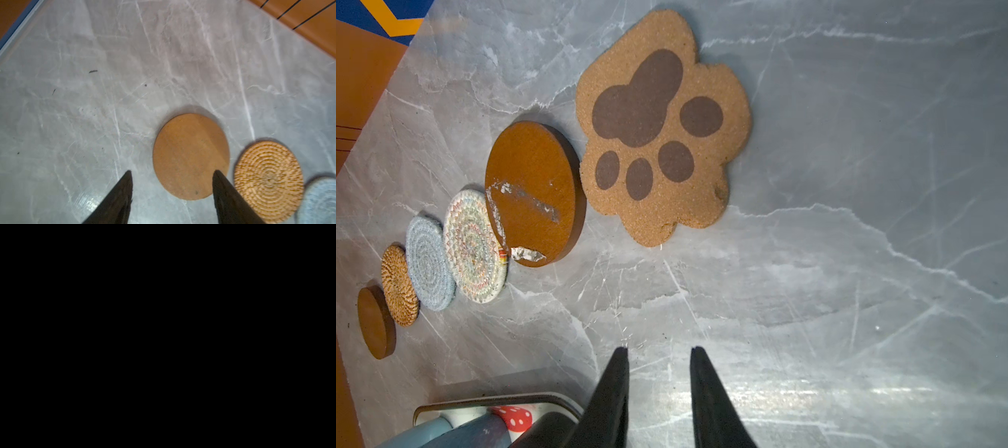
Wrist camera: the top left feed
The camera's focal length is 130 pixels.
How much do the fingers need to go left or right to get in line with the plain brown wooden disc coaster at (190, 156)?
1.0 in right.
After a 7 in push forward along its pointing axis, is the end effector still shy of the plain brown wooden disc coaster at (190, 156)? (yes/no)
No.
